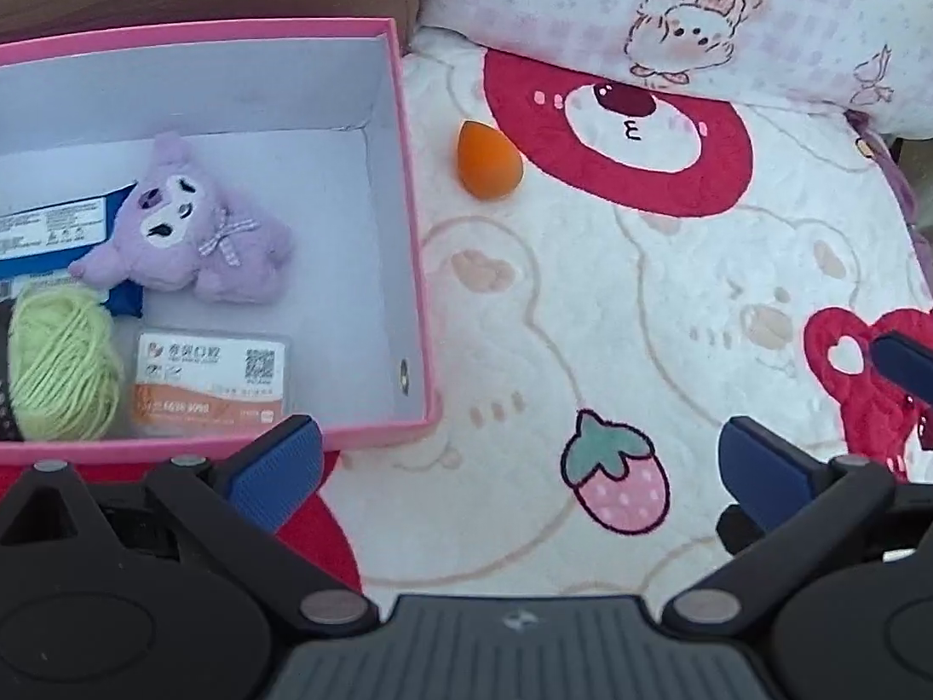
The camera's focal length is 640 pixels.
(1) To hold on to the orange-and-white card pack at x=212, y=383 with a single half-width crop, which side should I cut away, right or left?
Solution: right
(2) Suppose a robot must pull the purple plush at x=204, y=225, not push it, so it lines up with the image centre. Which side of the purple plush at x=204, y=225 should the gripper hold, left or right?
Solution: right
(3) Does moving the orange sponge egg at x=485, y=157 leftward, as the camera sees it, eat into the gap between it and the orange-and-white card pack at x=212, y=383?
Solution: yes
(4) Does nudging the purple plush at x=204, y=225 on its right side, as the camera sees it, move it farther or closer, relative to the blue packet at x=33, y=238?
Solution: closer
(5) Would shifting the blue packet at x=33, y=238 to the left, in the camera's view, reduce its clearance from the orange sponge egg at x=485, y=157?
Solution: no
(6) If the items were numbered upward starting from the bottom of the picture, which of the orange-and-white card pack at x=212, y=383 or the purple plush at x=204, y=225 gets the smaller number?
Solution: the orange-and-white card pack
